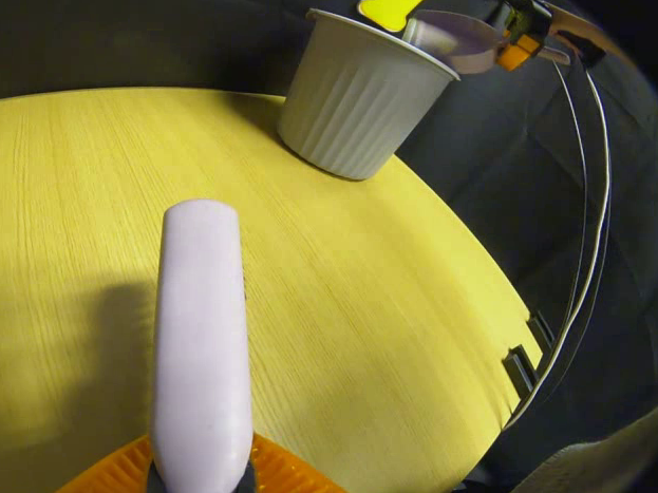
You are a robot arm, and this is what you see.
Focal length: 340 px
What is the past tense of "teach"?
Taught
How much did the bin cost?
I can't tell the bin's price from the photo.
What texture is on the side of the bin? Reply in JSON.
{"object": "bin", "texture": "vertical ribs"}
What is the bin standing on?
A yellow wood-grain tabletop
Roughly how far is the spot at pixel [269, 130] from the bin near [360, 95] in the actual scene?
17.3 cm.
